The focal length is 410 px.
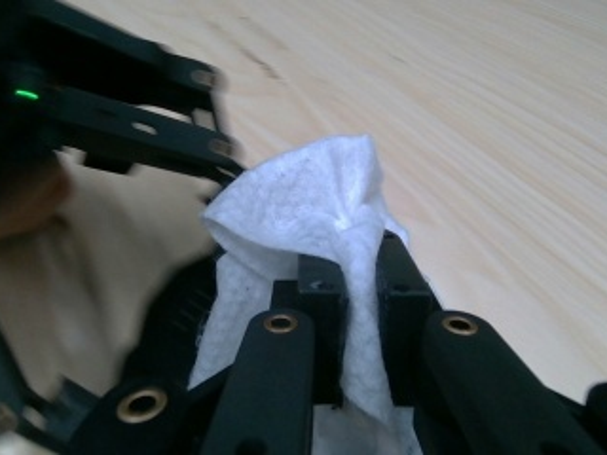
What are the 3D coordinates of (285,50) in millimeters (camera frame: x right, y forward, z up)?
(-12, 282, 122)

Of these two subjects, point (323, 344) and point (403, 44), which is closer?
point (323, 344)

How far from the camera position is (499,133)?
0.228 m

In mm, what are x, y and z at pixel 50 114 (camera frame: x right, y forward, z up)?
(-63, 101, 28)

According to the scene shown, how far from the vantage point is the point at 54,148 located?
0.108m

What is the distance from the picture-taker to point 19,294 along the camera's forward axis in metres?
0.159

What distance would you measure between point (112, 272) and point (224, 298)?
9.1 centimetres

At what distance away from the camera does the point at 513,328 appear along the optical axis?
0.154 m

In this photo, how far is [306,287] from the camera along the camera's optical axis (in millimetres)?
76

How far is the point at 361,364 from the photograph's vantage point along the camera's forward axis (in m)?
0.078

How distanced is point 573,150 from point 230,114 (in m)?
0.189

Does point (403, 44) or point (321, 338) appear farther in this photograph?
point (403, 44)

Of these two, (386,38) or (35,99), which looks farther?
(386,38)

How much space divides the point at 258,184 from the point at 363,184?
2.4 cm

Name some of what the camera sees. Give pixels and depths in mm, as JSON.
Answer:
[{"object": "crumpled white wipe", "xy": [302, 207], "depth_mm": 91}]

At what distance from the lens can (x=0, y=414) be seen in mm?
90

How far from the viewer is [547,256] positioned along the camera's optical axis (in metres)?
0.175

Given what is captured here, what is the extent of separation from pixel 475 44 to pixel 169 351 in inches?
11.41
